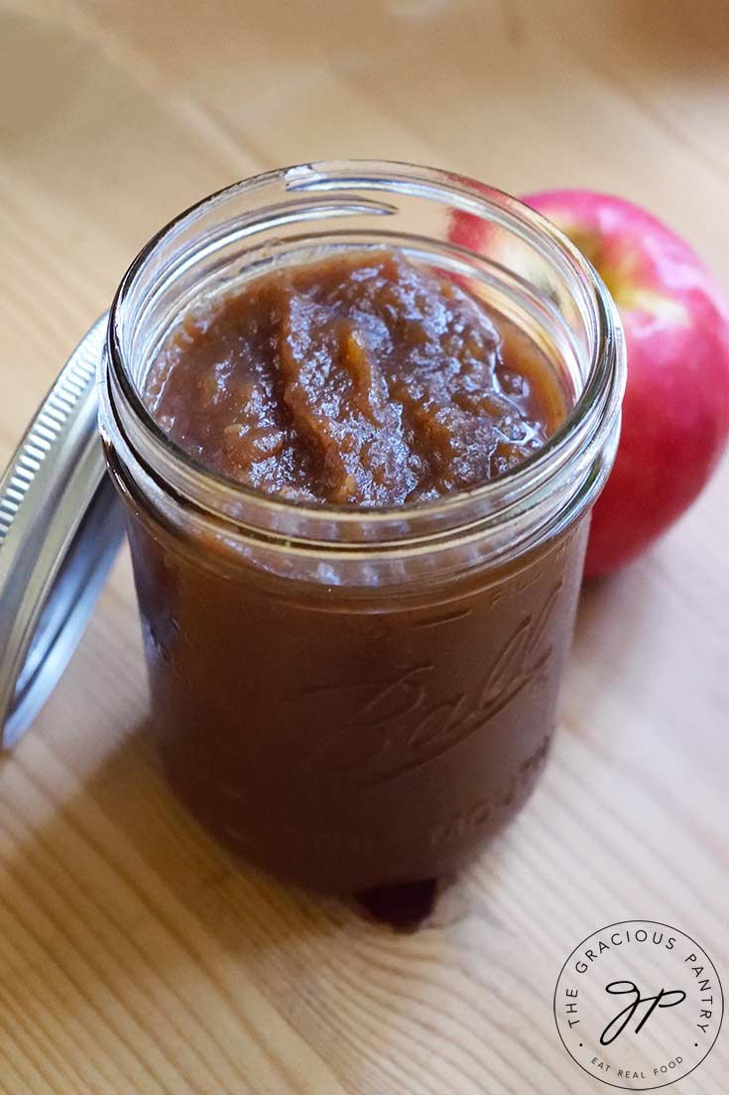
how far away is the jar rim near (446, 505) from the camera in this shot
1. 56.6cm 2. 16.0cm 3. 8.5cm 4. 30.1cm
4.
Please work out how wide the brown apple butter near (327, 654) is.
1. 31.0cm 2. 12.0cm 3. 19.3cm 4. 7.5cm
4.
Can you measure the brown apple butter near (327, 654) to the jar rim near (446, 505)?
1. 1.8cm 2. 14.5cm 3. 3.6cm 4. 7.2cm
3.
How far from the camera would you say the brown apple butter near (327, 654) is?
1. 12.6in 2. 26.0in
1.
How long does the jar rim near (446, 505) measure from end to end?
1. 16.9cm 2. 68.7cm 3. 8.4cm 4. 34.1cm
3.
